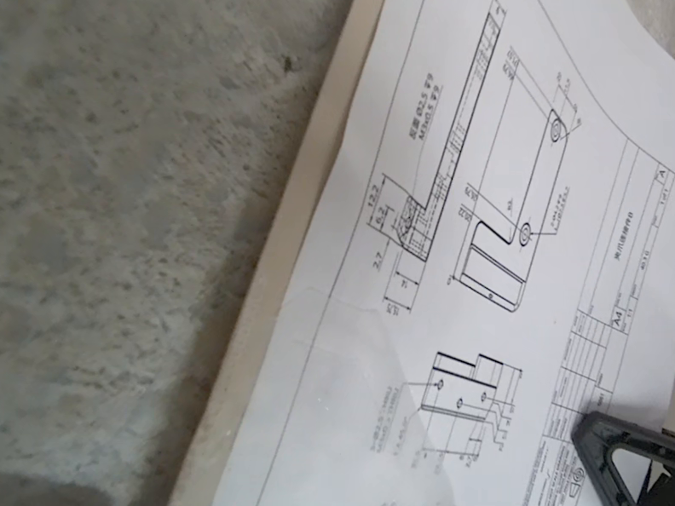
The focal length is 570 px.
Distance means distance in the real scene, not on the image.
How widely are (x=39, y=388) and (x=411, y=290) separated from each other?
8.3cm

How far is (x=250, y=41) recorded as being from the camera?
0.10 metres

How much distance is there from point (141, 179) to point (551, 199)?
0.14 m

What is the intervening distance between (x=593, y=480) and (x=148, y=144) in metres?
0.22

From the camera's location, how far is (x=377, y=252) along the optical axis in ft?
0.43

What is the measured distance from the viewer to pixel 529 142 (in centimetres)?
17.1

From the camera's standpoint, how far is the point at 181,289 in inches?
3.96

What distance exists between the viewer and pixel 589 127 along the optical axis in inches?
7.82

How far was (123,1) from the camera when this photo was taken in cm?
8.6

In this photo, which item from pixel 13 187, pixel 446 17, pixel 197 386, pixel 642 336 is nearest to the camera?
pixel 13 187

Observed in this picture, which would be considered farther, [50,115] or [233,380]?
[233,380]

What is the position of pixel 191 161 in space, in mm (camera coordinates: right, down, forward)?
(-24, -14, 97)

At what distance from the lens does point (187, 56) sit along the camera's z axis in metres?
0.09

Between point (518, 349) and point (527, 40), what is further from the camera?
point (518, 349)

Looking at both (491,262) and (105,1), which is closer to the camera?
(105,1)

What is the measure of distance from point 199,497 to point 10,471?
0.110 ft

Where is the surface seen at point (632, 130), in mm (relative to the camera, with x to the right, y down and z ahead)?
(126, -48, 228)

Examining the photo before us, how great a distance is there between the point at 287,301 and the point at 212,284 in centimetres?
1.8

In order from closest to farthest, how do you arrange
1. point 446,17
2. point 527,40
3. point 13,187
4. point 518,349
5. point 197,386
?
1. point 13,187
2. point 197,386
3. point 446,17
4. point 527,40
5. point 518,349

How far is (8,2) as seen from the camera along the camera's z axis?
0.253 feet

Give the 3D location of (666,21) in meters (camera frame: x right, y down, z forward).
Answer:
(0.151, -0.099, 0.241)

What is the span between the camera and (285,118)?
0.357 ft
